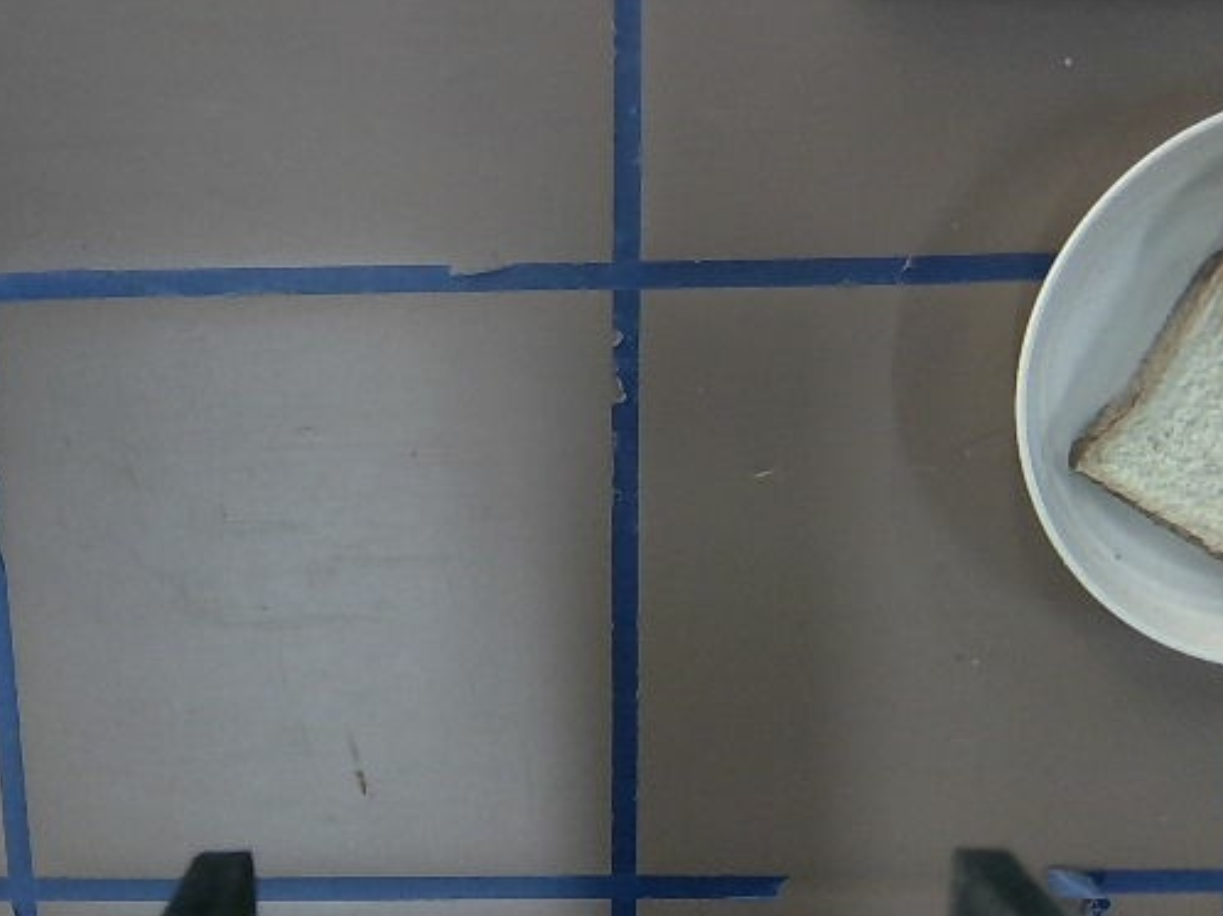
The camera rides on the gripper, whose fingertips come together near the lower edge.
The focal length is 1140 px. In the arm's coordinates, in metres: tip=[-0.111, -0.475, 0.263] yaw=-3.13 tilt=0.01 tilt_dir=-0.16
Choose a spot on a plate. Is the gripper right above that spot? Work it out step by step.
Plate: pixel (1089, 367)
Spot straight below the gripper: (554, 543)
Error right in the picture ≈ 0.194 m
Error up in the picture ≈ 0.062 m
Picture right, in the arm's axes = (cos(yaw), sin(yaw)) = (cos(-3.13), sin(-3.13)) = (-1.000, -0.012)
Picture up, in the arm's axes = (-sin(yaw), cos(yaw)) = (0.012, -1.000)
Move = error right × picture right + error up × picture up = 0.194 × (-1.000, -0.012) + 0.062 × (0.012, -1.000) = (-0.193, -0.064) m
Goal = tip + move = (-0.111, -0.475) + (-0.193, -0.064) = (-0.304, -0.539) m
Distance to move = √((-0.193)² + (-0.064)²) = 0.203 m
Lined up (within 0.02 m)? 0.203 ≥ 0.02, so no
